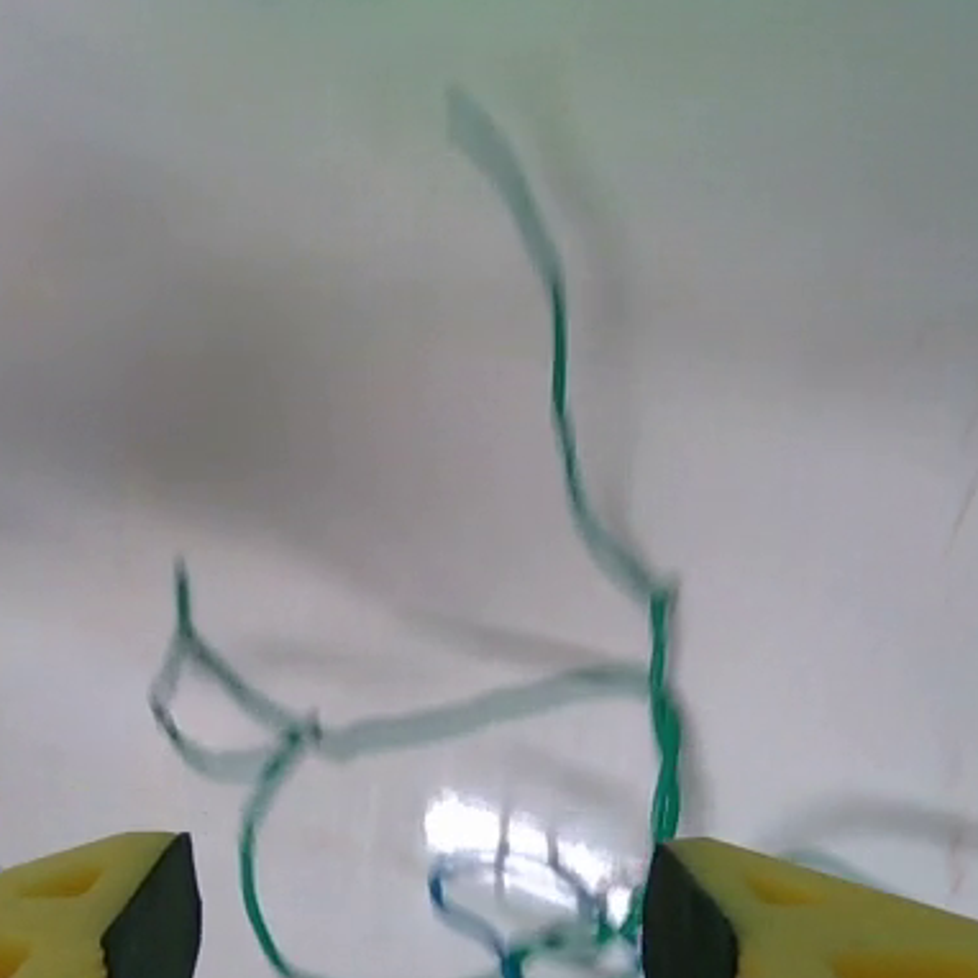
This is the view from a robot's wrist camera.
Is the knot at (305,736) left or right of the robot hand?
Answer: left
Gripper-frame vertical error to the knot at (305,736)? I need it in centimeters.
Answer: 12 centimeters down
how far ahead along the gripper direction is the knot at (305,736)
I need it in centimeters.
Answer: 17 centimeters
